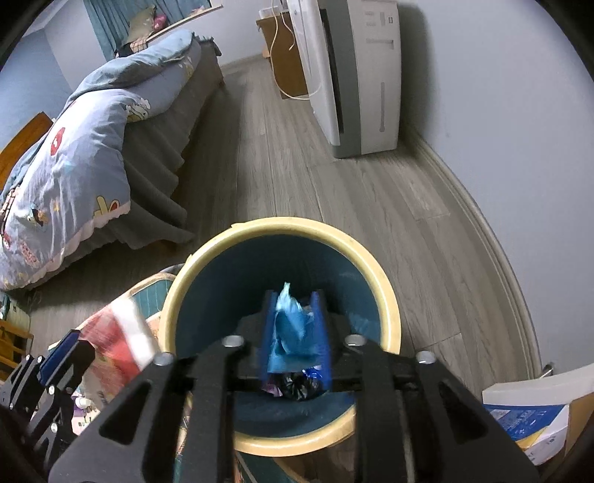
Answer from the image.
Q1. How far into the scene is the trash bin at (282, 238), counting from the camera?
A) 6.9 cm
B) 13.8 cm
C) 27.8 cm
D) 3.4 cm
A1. C

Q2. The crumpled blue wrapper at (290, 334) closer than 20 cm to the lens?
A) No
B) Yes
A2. B

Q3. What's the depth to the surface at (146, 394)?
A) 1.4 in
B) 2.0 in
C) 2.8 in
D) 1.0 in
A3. B

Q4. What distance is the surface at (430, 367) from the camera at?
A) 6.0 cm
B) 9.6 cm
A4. A

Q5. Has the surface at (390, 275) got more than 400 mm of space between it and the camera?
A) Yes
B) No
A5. A

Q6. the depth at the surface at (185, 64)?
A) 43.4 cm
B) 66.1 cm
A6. B

